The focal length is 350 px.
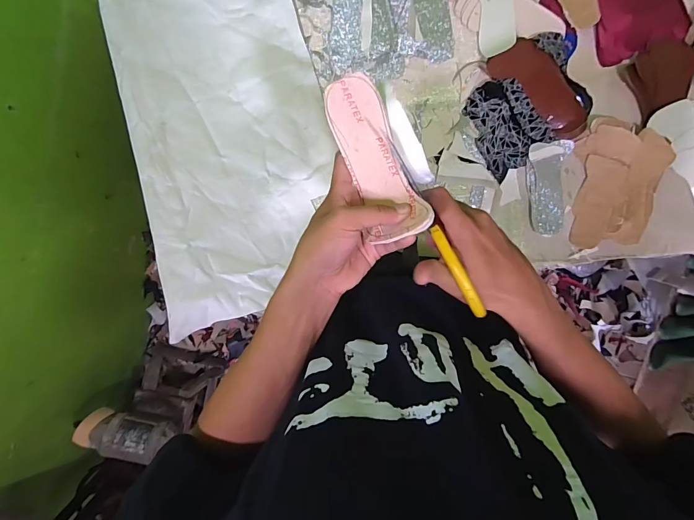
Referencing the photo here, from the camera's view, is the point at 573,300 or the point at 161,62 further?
the point at 573,300

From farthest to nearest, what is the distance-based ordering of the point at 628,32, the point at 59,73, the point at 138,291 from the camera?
1. the point at 138,291
2. the point at 59,73
3. the point at 628,32

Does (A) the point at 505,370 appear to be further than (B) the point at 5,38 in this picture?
No

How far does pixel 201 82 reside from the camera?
64.1 centimetres

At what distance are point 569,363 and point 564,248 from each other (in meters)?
0.406

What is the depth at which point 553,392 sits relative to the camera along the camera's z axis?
0.968ft

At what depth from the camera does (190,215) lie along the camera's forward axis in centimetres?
68.3

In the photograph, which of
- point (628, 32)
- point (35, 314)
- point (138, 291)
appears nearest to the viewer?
point (628, 32)

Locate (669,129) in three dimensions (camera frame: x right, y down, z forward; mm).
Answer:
(575, -232, 632)

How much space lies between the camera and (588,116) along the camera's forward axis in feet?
2.068

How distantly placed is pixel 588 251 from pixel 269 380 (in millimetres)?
642

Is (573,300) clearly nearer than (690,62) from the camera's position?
No

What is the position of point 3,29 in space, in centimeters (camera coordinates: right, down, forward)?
(-60.9, -40.9, 62.9)

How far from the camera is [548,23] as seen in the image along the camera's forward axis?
0.601 meters

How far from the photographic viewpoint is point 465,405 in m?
0.269

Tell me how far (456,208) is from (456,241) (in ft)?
0.102

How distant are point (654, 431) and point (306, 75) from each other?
678mm

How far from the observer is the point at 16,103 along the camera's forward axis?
0.693 metres

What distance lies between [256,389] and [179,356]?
53.39 inches

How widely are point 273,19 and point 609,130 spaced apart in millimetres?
619

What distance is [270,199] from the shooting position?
2.222 feet

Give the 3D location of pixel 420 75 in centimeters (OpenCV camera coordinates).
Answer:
(13.1, -33.0, 63.5)

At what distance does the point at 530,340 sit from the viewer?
0.350 meters
